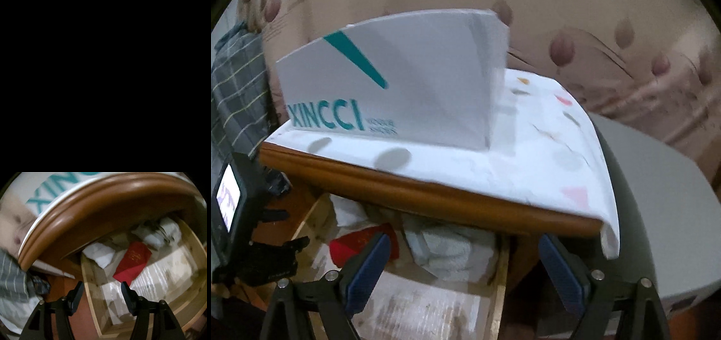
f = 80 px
**Question:** In three-dimensional space, how far apart are the wooden drawer located at (90, 288) and the red envelope located at (133, 262) (centimetres)?
**Answer:** 12.3cm.

**Question:** closest to cam between the red envelope located at (133, 262) and the spot at (108, 270)?
**Answer:** The red envelope located at (133, 262).

**Question:** need distance the spot at (162, 275) to the spot at (74, 296)
Report lengths in centimetres.
**Answer:** 22.3cm.

**Question:** which is nearer, the wooden drawer located at (90, 288) or the spot at (62, 236)
**Answer:** The spot at (62, 236).

**Question:** Between the spot at (104, 290) and the spot at (74, 296), what's closest to the camera?
**Answer:** The spot at (74, 296).

**Question:** What's the distance from my viewpoint to the spot at (162, 275) (centimetres)?
**Answer:** 17.4cm.

**Question:** how far is the spot at (62, 230) from the spot at (156, 230) in real life
Report lengths in centimetres.
**Answer:** 24.3cm.

